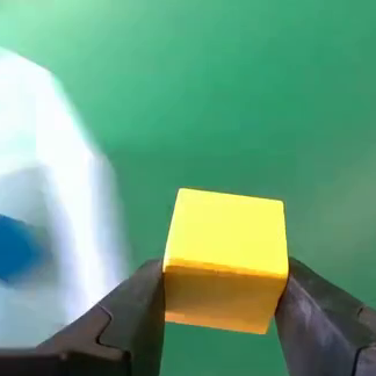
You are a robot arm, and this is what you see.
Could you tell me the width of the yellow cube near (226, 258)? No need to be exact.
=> 3cm
